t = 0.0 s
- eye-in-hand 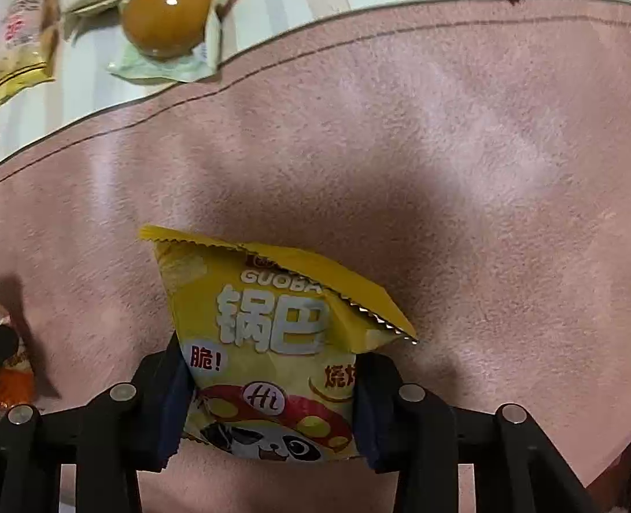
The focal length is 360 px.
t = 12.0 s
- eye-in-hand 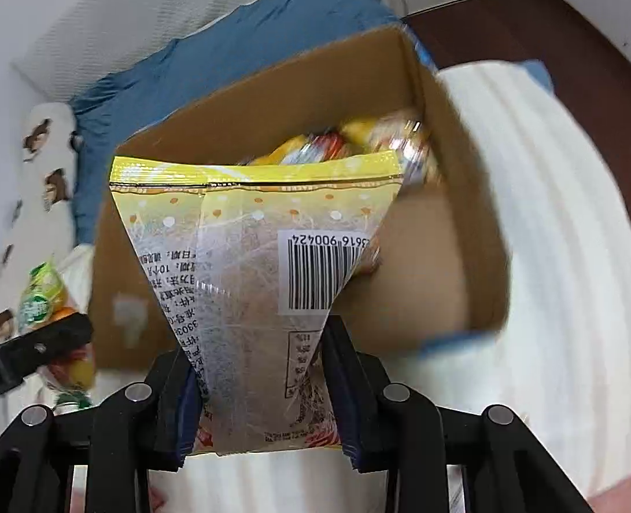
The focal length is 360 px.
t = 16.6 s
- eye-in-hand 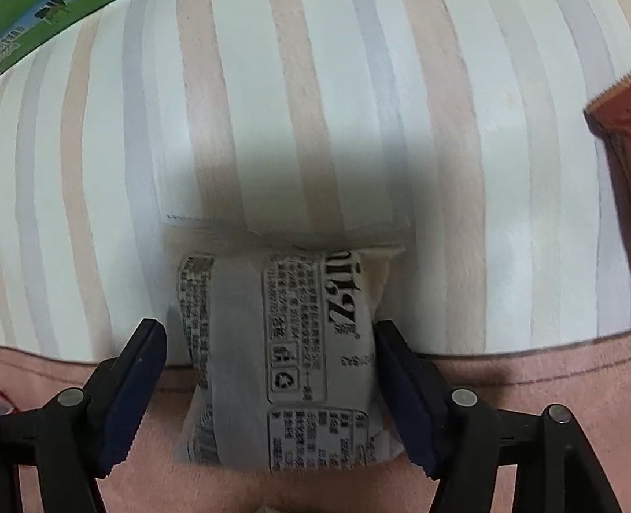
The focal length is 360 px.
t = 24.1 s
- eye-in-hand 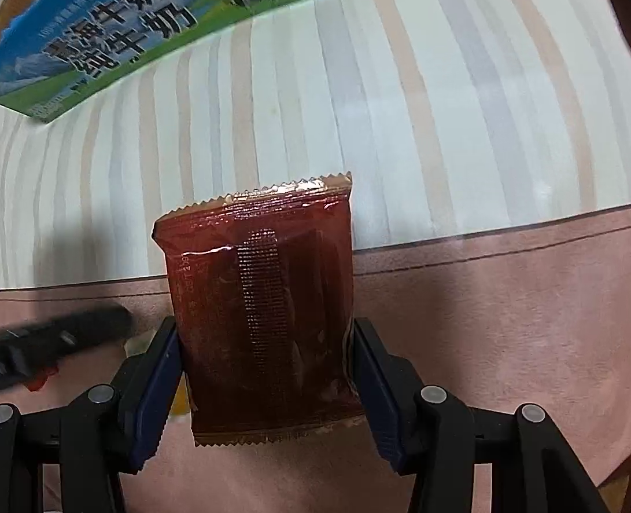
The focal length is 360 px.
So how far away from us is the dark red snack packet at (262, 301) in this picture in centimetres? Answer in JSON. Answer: {"value_cm": 10.5}
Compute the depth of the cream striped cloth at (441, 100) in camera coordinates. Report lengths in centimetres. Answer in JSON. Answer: {"value_cm": 17.4}
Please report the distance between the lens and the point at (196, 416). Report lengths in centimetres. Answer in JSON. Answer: {"value_cm": 10.9}
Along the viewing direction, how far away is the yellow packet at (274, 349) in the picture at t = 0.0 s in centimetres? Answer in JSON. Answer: {"value_cm": 8.3}
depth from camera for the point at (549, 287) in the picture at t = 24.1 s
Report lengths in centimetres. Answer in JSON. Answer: {"value_cm": 16.1}
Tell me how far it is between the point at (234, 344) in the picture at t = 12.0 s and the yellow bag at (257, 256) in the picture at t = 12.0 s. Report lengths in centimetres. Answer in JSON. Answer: {"value_cm": 2.5}
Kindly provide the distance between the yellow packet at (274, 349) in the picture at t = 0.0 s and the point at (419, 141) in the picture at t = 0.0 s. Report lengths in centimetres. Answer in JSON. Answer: {"value_cm": 8.8}
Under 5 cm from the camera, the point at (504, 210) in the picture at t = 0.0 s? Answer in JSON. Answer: {"value": false}
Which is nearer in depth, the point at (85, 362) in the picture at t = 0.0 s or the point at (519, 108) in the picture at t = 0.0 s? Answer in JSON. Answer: {"value": "point at (519, 108) in the picture at t = 0.0 s"}
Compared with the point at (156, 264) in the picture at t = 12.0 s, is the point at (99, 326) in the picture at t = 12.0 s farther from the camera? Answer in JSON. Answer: {"value": true}
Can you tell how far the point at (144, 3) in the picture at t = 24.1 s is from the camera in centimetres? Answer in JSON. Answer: {"value_cm": 16.7}
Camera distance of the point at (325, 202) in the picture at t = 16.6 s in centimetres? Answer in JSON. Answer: {"value_cm": 10.9}
